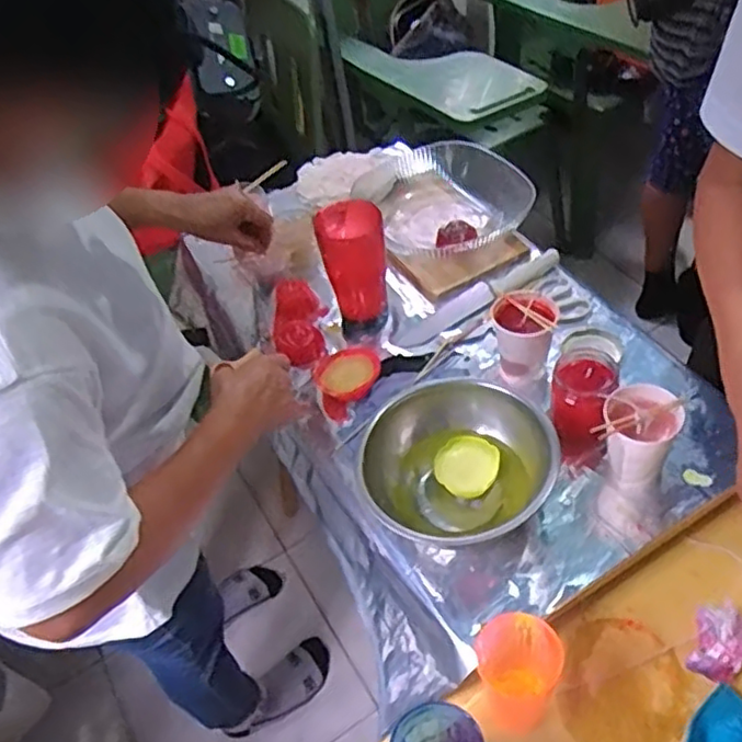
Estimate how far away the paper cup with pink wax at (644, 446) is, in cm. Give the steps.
Endpoints: (639, 383), (639, 496)
Real size: about 11.4 cm
Size in the image = 496 - 383 = 113 px
Focal length: about 710 px
Distance from the camera = focal length * real size / size in the image = 710 * 11.4 / 113 = 71.6 cm
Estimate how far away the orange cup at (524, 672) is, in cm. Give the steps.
Endpoints: (518, 611), (518, 733)
Real size: about 10.8 cm
Size in the image = 733 - 611 = 122 px
Distance from the camera = focal length * real size / size in the image = 710 * 10.8 / 122 = 62.9 cm
